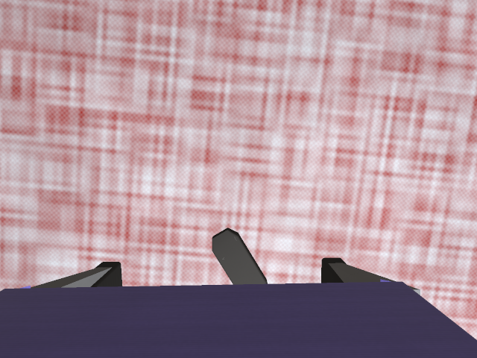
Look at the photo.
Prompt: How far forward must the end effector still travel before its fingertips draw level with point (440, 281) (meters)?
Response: ~0.032 meters

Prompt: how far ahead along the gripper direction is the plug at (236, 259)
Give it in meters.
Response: ~0.021 meters

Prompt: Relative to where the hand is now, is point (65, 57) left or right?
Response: left

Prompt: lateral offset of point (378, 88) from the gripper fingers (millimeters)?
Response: 88 millimeters right

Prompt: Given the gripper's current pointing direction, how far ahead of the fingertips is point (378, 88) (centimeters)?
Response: ~3.0 centimeters

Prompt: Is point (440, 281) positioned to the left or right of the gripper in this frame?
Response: right

